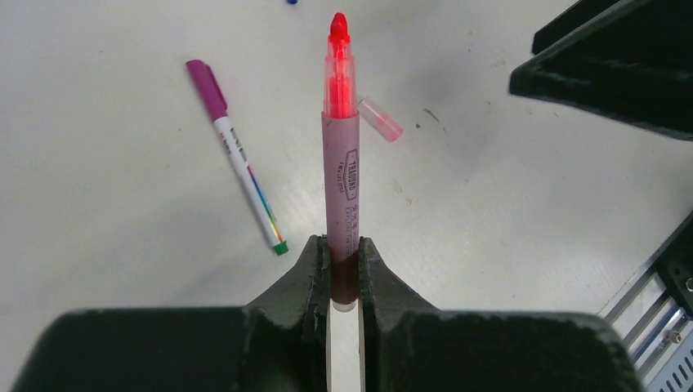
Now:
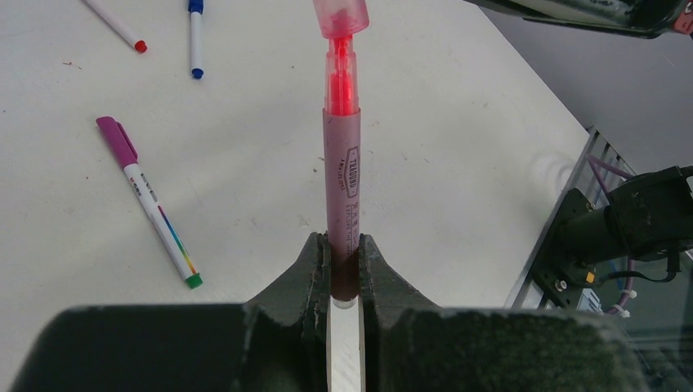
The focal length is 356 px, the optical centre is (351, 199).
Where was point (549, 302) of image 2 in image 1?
[670, 300]
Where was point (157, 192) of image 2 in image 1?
[247, 150]
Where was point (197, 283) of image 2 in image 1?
[283, 251]
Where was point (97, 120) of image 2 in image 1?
[187, 63]
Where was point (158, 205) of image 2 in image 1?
[248, 165]
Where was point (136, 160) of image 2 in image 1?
[226, 112]
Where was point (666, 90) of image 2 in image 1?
out of view
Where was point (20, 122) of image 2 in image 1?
[116, 65]
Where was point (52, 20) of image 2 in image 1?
out of view
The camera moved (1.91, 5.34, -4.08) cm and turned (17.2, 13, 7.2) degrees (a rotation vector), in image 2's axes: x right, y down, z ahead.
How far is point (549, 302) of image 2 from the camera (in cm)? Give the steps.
Same point in image 1: (670, 300)
Lens distortion: small
Without the rotation = (670, 300) rotated by (-17.2, -13, -7.2) degrees = (588, 365)
Parallax in y = 365 − 302 = 63 px
Pixels from centre = 365 − 199 = 166 px
Depth = (focal length × move down − pixels from centre × move ahead) ÷ parallax = (356 × 5.34 − 166 × (-4.08)) ÷ 63 = (1901.04 − (-677.28)) ÷ 63 = 2578.32 ÷ 63 = 40.9 cm
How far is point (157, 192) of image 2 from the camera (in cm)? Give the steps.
Same point in image 1: (247, 150)
Lens distortion: small
Without the rotation = (247, 150) rotated by (-17.2, -13, -7.2) degrees = (150, 279)
Parallax in y = 279 − 192 = 87 px
Pixels from centre = 279 − 199 = 80 px
Depth = (focal length × move down − pixels from centre × move ahead) ÷ parallax = (356 × 5.34 − 80 × (-4.08)) ÷ 87 = (1901.04 − (-326.4)) ÷ 87 = 2227.44 ÷ 87 = 25.6 cm
